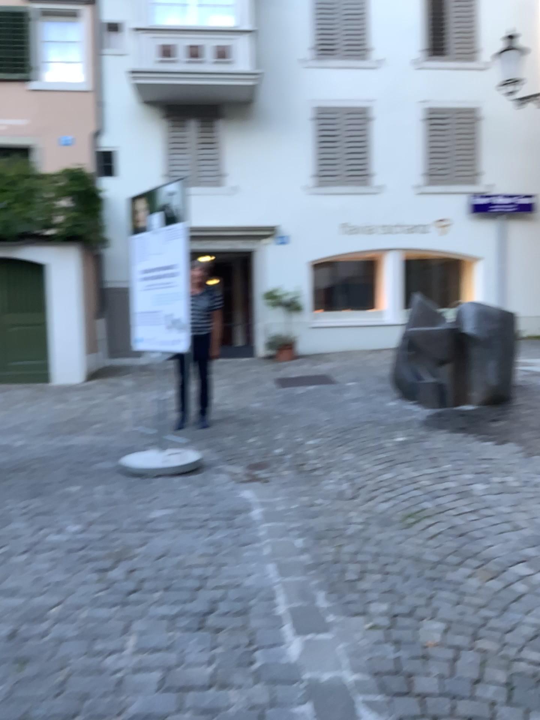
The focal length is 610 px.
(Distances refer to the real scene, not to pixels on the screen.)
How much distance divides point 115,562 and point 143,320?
2262mm

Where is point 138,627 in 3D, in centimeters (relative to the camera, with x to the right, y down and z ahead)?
(-53, 112, 247)

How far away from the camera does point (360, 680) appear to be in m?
2.10

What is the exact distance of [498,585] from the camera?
2748 mm

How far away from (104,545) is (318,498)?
1444 millimetres

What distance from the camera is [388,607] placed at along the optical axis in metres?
2.60

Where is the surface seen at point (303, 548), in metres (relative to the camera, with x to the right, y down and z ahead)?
(0.19, 1.06, 3.26)

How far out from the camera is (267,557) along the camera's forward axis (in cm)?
316

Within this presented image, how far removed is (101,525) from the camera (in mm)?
3629

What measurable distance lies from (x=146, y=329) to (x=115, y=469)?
115cm

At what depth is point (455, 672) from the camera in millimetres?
2123

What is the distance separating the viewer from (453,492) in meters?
3.99

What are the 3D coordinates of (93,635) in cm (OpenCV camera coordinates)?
(-70, 113, 242)

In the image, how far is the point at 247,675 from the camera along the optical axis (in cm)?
214

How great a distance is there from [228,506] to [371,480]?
1.08 metres

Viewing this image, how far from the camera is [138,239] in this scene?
4.91 meters
